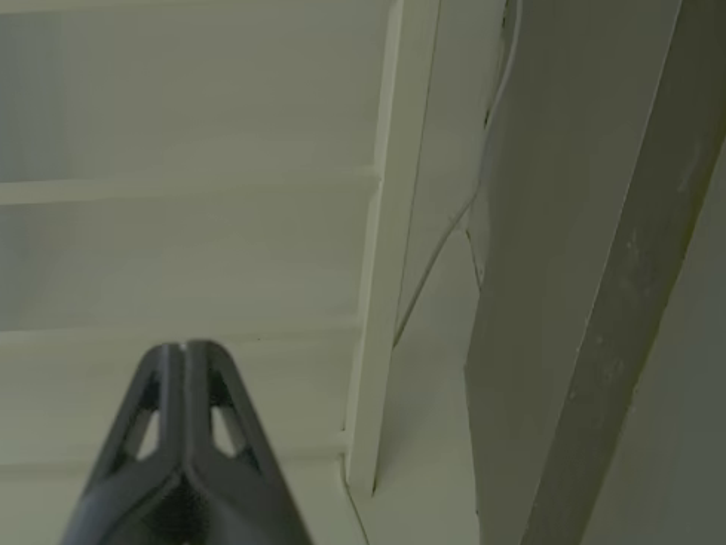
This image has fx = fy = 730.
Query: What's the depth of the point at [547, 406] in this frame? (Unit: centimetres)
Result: The point at [547, 406] sits about 89.1 centimetres away.
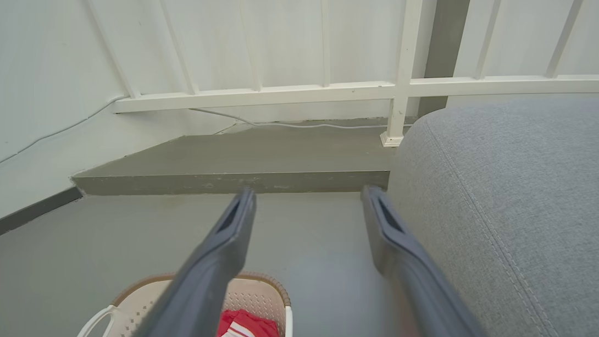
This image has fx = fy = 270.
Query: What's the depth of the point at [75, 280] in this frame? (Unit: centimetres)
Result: The point at [75, 280] sits about 60.5 centimetres away.
